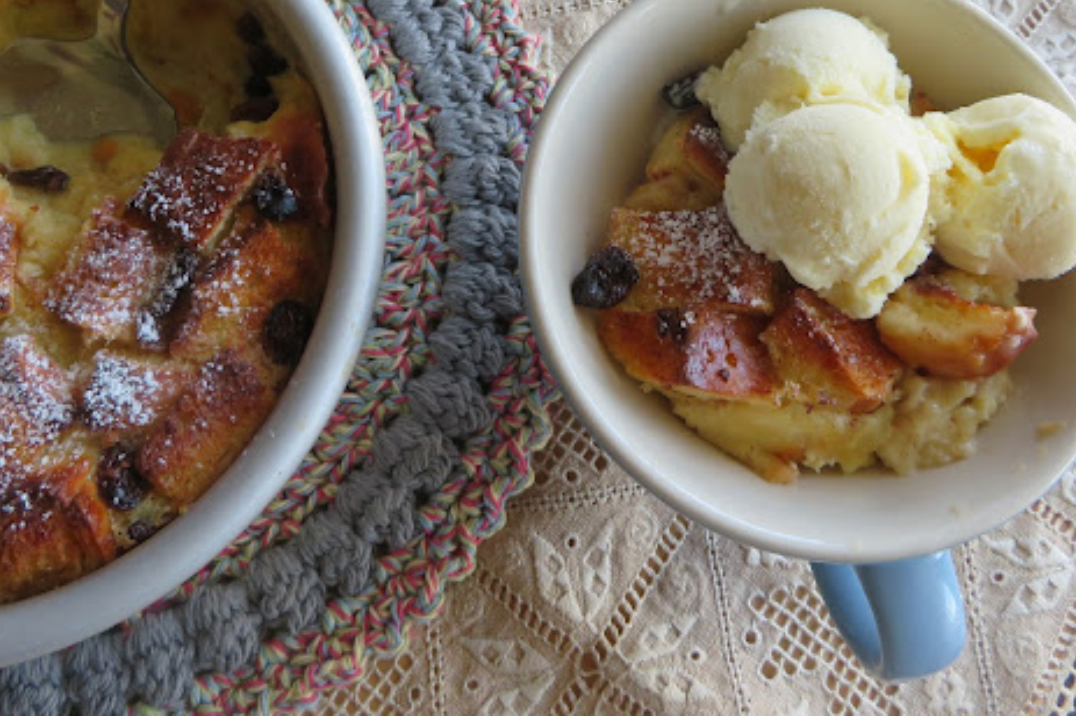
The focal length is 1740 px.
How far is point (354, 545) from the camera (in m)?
0.384
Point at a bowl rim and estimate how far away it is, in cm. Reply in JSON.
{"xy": [556, 291], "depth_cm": 37.0}
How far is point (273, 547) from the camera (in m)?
0.386
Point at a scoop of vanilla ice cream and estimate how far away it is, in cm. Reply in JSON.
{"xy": [800, 70], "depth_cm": 37.7}
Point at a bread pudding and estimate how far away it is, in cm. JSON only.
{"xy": [791, 333], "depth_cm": 36.5}
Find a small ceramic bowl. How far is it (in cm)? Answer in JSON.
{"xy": [654, 435], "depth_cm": 36.8}
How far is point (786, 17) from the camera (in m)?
0.388
